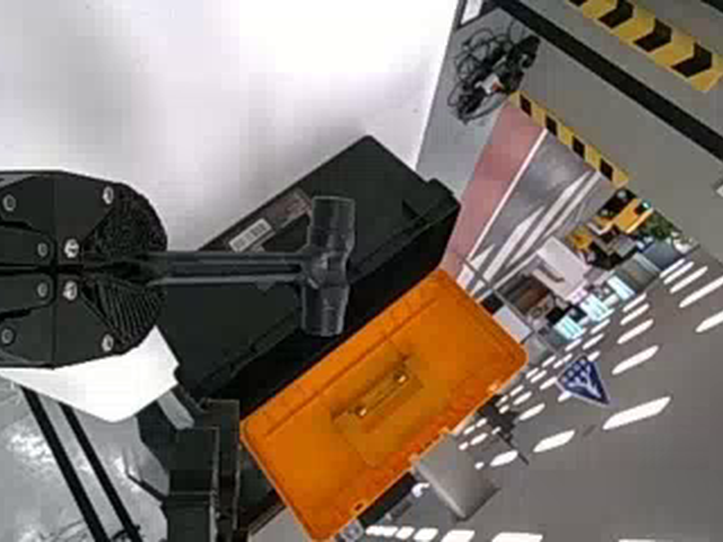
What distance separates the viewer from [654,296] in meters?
9.73

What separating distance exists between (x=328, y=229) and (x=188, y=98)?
22.2 cm

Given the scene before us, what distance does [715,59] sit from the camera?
2.05 meters

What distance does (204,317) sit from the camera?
49.4 centimetres

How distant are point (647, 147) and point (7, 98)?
2656 mm

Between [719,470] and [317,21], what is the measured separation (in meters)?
4.79

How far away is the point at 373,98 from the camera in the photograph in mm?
555

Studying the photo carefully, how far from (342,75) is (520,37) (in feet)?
7.39

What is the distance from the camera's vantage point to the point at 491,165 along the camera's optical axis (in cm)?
368.1

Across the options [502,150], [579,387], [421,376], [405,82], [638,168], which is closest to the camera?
[405,82]

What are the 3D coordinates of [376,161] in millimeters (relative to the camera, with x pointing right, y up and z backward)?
(16, 129, -580)

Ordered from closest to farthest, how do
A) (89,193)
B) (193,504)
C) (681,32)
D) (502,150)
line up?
(89,193), (193,504), (681,32), (502,150)

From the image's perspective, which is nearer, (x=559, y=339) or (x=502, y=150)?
(x=502, y=150)

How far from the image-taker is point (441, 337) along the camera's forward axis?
0.71 metres

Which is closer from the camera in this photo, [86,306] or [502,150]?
[86,306]

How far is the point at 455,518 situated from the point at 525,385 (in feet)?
10.26

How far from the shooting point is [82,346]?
5.97 inches

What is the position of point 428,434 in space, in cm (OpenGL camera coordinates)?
(8.4, -20.9, -63.5)

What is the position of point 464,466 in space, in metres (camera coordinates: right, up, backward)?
(1.650, -3.179, -8.108)

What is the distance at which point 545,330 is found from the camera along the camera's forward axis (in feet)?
34.49

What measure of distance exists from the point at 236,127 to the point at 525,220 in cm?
593.1

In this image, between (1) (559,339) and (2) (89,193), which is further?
(1) (559,339)

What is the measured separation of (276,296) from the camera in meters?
0.50
